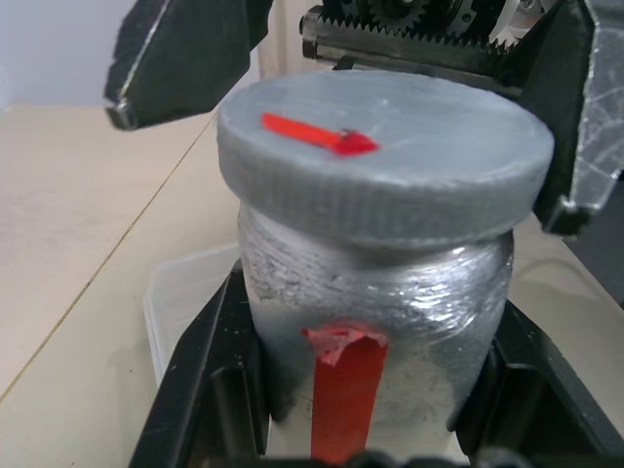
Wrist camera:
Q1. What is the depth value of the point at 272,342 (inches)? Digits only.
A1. 2.4

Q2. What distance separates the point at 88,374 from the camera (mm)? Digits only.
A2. 218

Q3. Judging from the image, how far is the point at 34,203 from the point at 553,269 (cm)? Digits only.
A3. 46.7

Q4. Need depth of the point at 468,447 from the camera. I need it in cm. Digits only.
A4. 6.9

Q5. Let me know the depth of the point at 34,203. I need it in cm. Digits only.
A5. 37.8

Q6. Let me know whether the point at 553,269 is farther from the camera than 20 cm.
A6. yep

